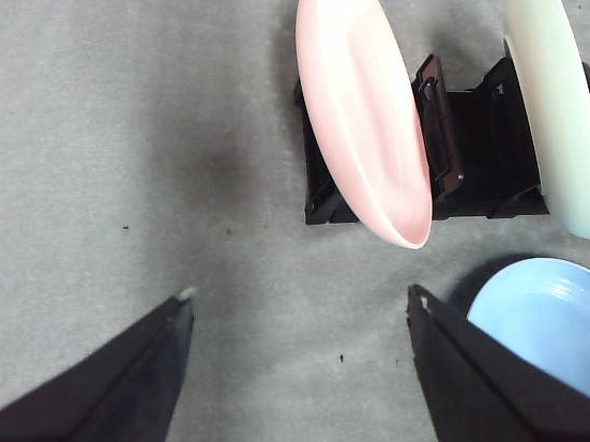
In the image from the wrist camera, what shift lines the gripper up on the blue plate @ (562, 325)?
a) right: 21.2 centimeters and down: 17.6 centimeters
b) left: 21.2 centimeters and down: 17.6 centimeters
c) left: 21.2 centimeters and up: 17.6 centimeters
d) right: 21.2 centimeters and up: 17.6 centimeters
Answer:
a) right: 21.2 centimeters and down: 17.6 centimeters
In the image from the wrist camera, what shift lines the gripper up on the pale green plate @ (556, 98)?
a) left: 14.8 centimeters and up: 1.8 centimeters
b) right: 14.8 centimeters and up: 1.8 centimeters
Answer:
b) right: 14.8 centimeters and up: 1.8 centimeters
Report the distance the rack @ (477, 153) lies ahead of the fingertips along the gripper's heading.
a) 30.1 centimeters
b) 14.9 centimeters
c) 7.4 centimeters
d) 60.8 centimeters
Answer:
a) 30.1 centimeters
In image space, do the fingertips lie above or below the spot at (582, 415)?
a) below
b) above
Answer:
b) above
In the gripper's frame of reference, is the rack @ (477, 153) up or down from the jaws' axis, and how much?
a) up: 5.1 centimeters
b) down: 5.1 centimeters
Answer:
b) down: 5.1 centimeters
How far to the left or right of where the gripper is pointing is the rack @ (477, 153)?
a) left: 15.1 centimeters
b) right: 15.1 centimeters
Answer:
b) right: 15.1 centimeters
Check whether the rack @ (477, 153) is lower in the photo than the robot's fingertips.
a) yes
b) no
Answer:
b) no
